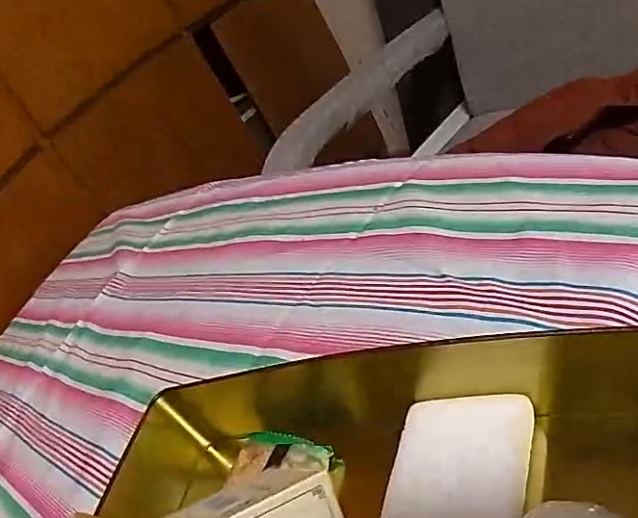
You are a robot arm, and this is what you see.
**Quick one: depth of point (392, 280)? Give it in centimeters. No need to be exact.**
38 centimeters from the camera.

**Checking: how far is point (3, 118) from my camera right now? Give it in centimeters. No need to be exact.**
It's roughly 91 centimeters from the lens.

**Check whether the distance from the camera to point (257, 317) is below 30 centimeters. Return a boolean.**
False

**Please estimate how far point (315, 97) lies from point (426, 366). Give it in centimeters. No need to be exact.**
Close to 127 centimeters.

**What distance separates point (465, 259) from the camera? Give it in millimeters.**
360 millimeters.

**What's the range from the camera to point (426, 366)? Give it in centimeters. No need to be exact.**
It's about 25 centimeters away.

